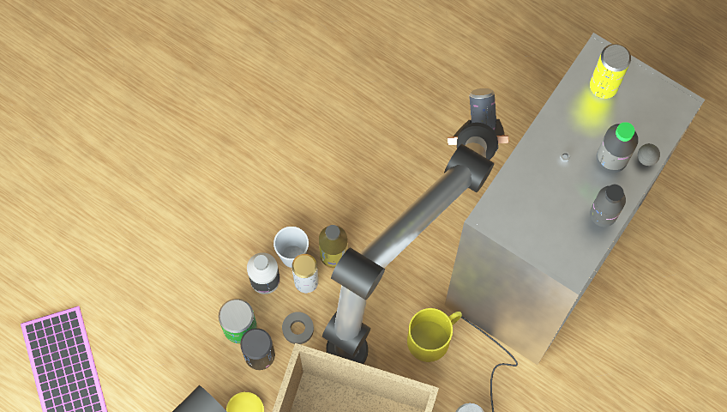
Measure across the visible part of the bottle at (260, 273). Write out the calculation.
Actual size ≈ 6.3 cm
Opposite edges: (248, 277), (278, 269)
Apparent size = √((278 − 248)² + (277 − 269)²) = 31 px
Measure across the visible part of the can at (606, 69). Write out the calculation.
Actual size ≈ 5.1 cm
Opposite edges: (596, 65), (623, 77)
Apparent size = √((623 − 596)² + (77 − 65)²) = 30 px
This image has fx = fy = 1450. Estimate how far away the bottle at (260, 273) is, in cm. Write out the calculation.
Distance from the camera = focal length × actual size ÷ apparent size = 1450 × 6.3 ÷ 31 = 294.7 cm
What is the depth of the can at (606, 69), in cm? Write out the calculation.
Distance from the camera = focal length × actual size ÷ apparent size = 1450 × 5.1 ÷ 30 = 246.5 cm
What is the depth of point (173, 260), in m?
3.189
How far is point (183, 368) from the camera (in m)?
3.116
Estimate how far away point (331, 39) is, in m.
3.351
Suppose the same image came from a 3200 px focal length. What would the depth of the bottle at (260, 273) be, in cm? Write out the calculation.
Distance from the camera = focal length × actual size ÷ apparent size = 3200 × 6.3 ÷ 31 = 650.3 cm
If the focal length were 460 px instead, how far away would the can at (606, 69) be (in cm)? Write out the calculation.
Distance from the camera = focal length × actual size ÷ apparent size = 460 × 5.1 ÷ 30 = 78.2 cm
